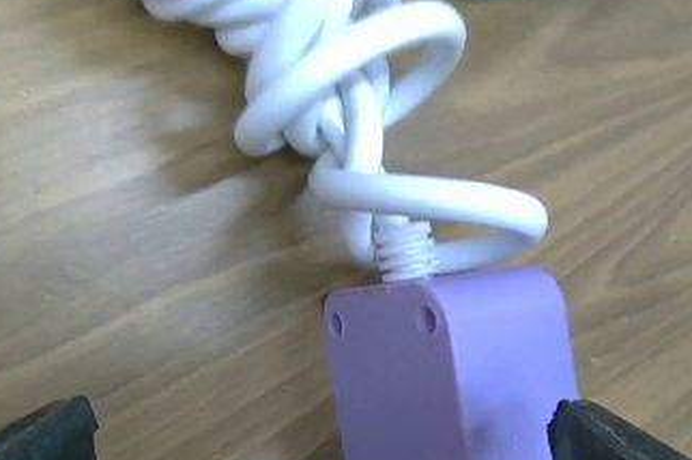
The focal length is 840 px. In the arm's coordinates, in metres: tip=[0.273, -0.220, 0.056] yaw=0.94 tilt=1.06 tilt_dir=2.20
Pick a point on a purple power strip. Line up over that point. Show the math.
Purple power strip: at (452, 370)
Going straight down, the gripper lands at: (236, 413)
Gap right in the picture ~ 0.024 m
Gap up in the picture ~ 0.008 m
Picture right, in the arm's axes = (cos(yaw), sin(yaw)) = (cos(0.94), sin(0.94)) = (0.590, 0.808)
Picture up, in the arm's axes = (-sin(yaw), cos(yaw)) = (-0.808, 0.590)
Move = gap right * picture right + gap up * picture up = 0.024 * (0.590, 0.808) + 0.008 * (-0.808, 0.590) = (0.008, 0.024) m
Target = tip + move = (0.273, -0.220) + (0.008, 0.024) = (0.281, -0.196) m
Length of the move = sqrt(0.008**2 + 0.024**2) = 0.025 m
Lined up already (within 0.02 m)? 0.025 >= 0.02, so no
